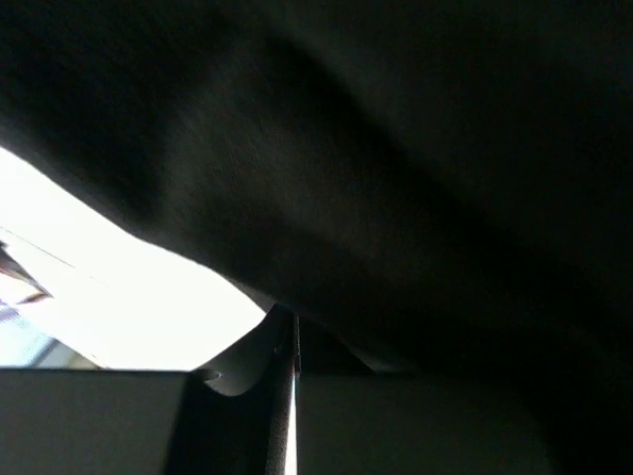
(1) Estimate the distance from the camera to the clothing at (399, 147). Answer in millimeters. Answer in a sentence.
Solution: The clothing at (399, 147) lies at roughly 81 mm from the camera.
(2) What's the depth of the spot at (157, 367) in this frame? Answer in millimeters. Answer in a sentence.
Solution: By my estimate, the spot at (157, 367) is 502 mm from the camera.
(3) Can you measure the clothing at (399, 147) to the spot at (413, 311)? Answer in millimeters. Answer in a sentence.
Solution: Measured in 3D, the distance from the clothing at (399, 147) to the spot at (413, 311) is 40 mm.
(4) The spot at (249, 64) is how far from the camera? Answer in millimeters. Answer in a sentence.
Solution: In camera coordinates, the spot at (249, 64) has a depth of 82 mm.
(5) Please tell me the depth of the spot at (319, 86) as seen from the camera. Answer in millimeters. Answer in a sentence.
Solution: The distance between the camera and the spot at (319, 86) comes out to 79 mm.
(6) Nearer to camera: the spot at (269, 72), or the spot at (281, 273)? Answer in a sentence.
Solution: Between the spot at (269, 72) and the spot at (281, 273), the lens is nearest to the spot at (269, 72).
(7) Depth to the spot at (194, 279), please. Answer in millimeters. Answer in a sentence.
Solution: The distance between the lens and the spot at (194, 279) is 204 mm.
